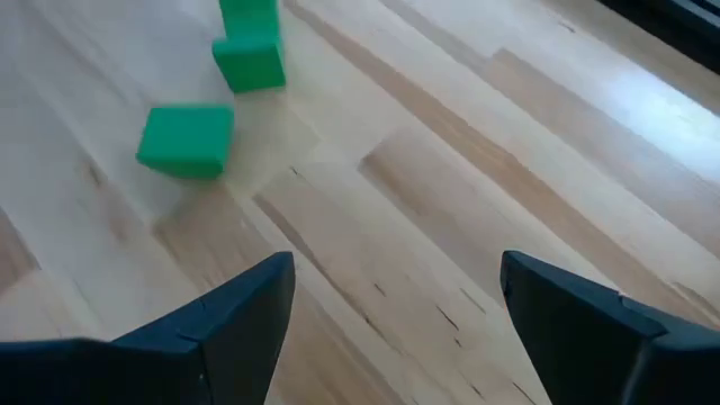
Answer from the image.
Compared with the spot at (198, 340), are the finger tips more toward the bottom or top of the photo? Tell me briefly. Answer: The finger tips are nearer the top of the photo than the spot at (198, 340).
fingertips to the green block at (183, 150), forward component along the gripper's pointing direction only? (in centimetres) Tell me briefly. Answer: Approximately 6.1 centimeters.
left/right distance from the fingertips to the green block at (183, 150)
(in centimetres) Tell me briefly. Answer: Estimate: 9.1 centimeters left.
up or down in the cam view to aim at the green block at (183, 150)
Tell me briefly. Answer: Up from the camera's view.
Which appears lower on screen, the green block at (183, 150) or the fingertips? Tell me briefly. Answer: In the photo, the fingertips appear lower than the green block at (183, 150).
